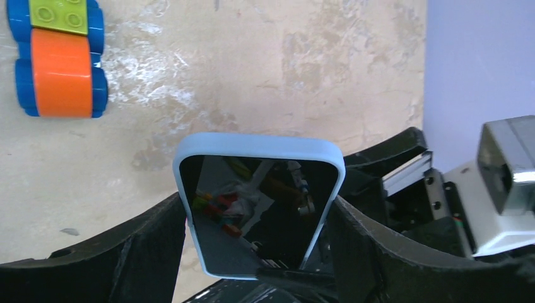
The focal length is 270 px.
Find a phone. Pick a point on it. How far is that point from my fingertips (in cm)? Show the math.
Where the fingertips would meet: pixel (257, 198), depth ≈ 14.8 cm
Phone: pixel (258, 182), depth ≈ 12.2 cm
Ahead = object depth - fingertip depth = 12.2 - 14.8 = -2.6 cm
Right of the fingertips ≈ 0.2 cm
Down from the fingertips ≈ -1.1 cm
Straight-line distance = sqrt(ahead^2 + right^2 + down^2) = sqrt((-2.6)^2 + 0.2^2 + (-1.1)^2) = 2.8 cm
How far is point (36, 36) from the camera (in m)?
0.18
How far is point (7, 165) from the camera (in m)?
0.21
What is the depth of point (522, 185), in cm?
12.9
